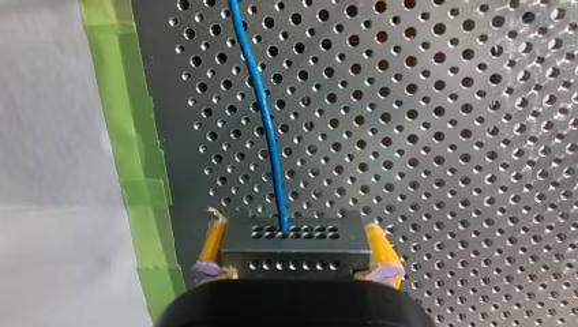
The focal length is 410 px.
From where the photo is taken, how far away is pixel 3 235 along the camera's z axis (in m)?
0.408

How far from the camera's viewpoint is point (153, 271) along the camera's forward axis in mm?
396

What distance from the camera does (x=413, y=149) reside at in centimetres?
32.7

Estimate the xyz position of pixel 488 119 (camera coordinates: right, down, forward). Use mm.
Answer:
(151, -42, 313)

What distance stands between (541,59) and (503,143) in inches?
2.60

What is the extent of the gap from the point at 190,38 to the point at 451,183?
0.774ft

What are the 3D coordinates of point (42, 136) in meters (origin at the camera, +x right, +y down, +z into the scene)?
(-0.215, -0.033, 0.358)

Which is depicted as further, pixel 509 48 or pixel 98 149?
pixel 98 149

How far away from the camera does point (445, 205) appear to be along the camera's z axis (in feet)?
1.128

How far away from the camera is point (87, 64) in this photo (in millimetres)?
325

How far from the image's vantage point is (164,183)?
1.174 feet

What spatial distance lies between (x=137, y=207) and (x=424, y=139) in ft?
0.835

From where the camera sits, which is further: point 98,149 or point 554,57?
point 98,149

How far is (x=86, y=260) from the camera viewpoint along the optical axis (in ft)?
1.316

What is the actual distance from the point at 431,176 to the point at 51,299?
1.296 ft

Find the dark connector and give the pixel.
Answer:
(293, 239)

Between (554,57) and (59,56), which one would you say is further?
(59,56)

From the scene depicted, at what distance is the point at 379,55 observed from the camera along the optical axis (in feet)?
0.992
